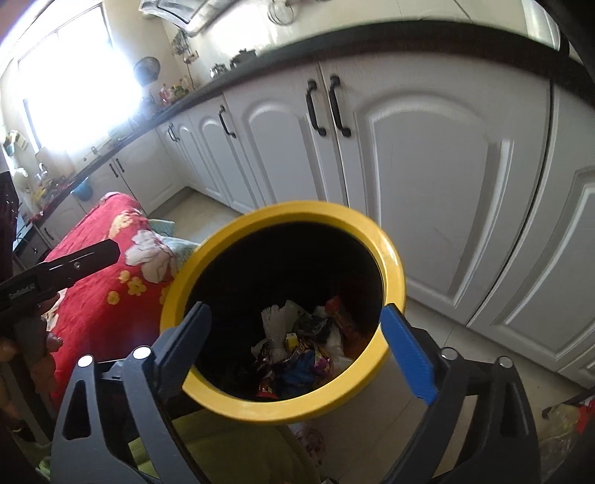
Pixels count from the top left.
> For the spot at pixel (233, 241) and the spot at pixel (334, 126), which is farther from the camera? Reply in plain English.
That would be the spot at pixel (334, 126).
> Could you tell me how far apart the spot at pixel (147, 131) and the spot at pixel (427, 161) really are? Reply in plain English.
approx 71.9 inches
> Which one's further back, the spot at pixel (215, 99) or the spot at pixel (427, 161)? Reply in plain English.
The spot at pixel (215, 99) is farther.
> What is the distance between the camera and the spot at pixel (292, 347)? Reply in plain English.
I'd say 13.5 inches.
